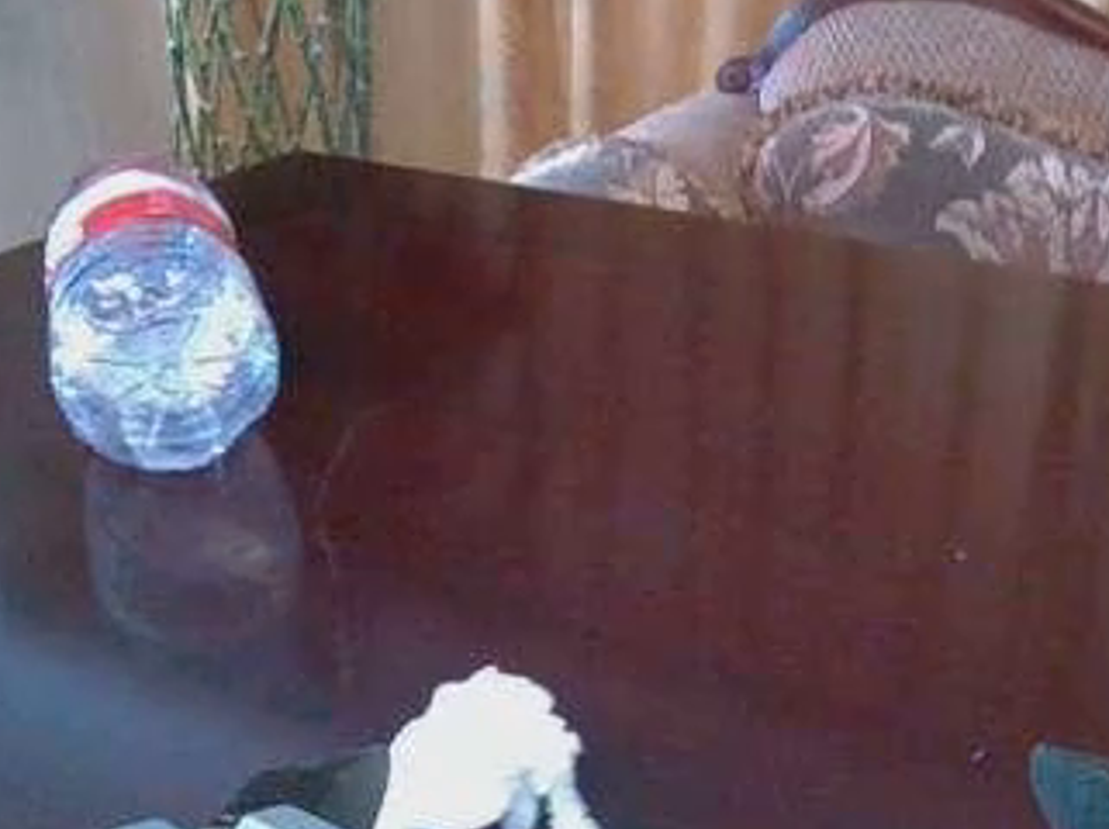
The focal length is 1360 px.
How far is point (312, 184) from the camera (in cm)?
67.3
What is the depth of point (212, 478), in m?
0.408
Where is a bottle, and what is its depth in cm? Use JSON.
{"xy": [164, 326], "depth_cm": 39.9}
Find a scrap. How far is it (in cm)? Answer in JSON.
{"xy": [485, 758], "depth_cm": 26.0}
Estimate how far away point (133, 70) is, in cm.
272.5
